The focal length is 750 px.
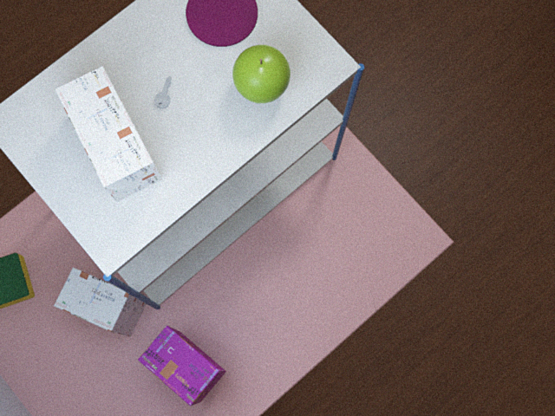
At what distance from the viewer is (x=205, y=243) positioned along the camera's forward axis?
4.094 feet

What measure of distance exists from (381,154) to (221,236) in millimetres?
1035

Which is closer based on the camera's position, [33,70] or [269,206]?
[269,206]

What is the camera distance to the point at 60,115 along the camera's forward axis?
35.27 inches

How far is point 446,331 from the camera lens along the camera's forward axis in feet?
6.81

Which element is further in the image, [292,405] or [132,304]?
[292,405]

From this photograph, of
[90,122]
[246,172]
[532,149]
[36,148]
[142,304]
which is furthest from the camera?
[532,149]

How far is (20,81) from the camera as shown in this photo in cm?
222.5

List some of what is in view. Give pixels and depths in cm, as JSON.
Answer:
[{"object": "key", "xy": [163, 95], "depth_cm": 89.8}]

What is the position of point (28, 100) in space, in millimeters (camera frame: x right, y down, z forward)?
(-299, -130, 900)

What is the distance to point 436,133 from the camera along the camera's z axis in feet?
7.22

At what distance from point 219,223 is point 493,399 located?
1284mm

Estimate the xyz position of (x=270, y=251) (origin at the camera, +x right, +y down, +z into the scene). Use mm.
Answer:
(-11, 74, 1259)

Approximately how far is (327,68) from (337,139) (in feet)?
0.93

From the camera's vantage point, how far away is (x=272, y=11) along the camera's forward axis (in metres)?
0.93

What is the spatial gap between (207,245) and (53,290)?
26.6 centimetres

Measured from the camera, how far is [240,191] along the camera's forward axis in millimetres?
1072

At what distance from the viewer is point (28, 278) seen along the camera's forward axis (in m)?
1.23
